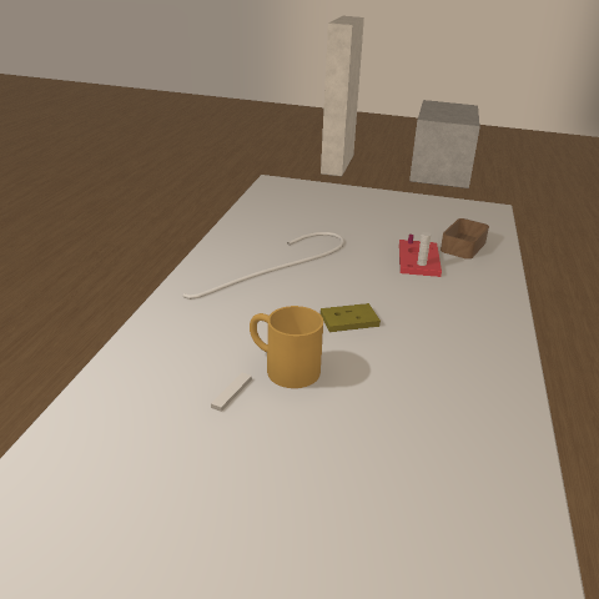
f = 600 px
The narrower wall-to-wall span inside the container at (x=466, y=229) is 5.6 cm.
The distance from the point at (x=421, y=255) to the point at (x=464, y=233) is 20.0 cm.
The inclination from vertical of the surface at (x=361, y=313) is 90 degrees.
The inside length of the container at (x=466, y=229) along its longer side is 9.5 cm.
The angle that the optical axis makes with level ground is 31 degrees.
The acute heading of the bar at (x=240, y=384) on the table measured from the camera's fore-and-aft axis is 26 degrees.
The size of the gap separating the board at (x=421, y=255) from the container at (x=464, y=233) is 0.8 cm.
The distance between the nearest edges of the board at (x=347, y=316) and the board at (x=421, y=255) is 14.0 cm.
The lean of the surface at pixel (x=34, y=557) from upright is 90 degrees.
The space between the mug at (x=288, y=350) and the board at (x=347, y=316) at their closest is 7.3 cm.
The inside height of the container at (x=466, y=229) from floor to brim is 3.1 cm.
